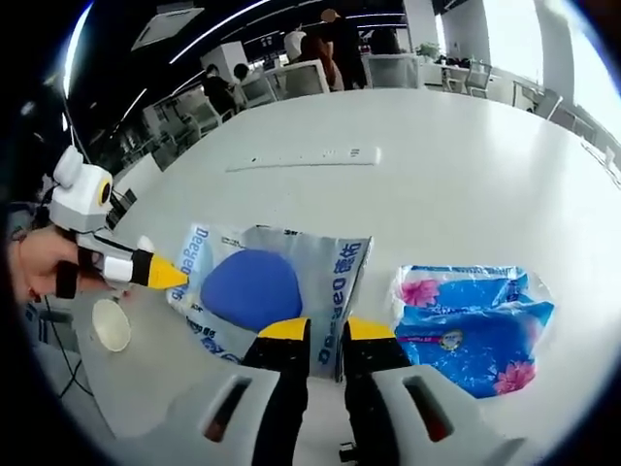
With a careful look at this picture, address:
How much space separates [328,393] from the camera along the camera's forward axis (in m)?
0.108

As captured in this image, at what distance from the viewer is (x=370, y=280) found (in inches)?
6.51

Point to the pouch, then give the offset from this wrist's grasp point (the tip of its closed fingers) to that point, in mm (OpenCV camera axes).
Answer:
(262, 286), offset (-63, -3, 38)

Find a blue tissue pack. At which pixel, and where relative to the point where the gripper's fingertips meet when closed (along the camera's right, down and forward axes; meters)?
(475, 320), offset (0.089, 0.007, -0.032)

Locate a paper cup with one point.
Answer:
(109, 325)

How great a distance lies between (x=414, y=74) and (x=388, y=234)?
1660mm

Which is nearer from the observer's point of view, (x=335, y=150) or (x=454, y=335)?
(x=454, y=335)

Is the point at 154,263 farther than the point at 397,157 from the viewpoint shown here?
No

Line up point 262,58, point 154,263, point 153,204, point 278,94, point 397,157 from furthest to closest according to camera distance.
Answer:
point 262,58, point 278,94, point 153,204, point 397,157, point 154,263

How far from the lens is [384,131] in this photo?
35.4cm

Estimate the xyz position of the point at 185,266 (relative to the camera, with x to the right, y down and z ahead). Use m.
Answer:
(-0.154, 0.046, 0.191)

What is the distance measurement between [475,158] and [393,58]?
1.396 metres

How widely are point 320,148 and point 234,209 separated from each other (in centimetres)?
18.4

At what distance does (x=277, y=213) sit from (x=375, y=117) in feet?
1.104

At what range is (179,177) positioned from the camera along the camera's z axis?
463mm

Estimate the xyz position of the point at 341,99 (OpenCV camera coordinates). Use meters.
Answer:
(0.063, -0.430, 0.602)

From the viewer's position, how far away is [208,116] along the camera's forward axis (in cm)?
235.7

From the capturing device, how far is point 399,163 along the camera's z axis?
10.66 inches

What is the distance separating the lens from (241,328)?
0.151m

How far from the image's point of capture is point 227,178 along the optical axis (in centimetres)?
35.8
